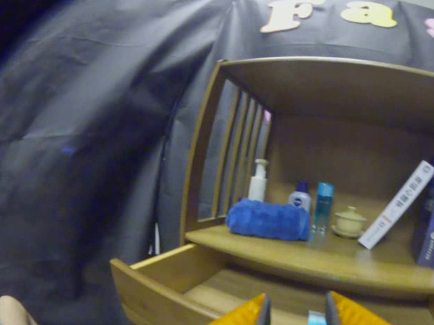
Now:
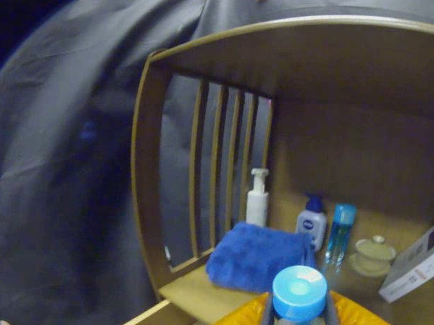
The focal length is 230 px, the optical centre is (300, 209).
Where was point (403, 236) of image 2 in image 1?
[369, 210]
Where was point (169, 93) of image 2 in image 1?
[184, 102]
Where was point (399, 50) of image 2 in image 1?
[364, 78]
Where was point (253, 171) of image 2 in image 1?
[257, 161]
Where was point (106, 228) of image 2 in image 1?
[111, 208]
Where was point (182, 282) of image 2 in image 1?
[204, 231]
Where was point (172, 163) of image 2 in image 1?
[179, 159]
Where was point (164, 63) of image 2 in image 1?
[225, 70]
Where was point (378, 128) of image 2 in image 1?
[347, 134]
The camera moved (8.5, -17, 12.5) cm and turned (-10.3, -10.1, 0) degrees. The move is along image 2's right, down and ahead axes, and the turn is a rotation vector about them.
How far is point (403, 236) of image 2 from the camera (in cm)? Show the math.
Same point in image 1: (369, 210)
Lens distortion: too large to triangulate
Estimated depth ≈ 45.6 cm
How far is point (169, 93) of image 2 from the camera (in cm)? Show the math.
Same point in image 1: (184, 102)
Lens distortion: too large to triangulate
Estimated depth ≈ 52.1 cm
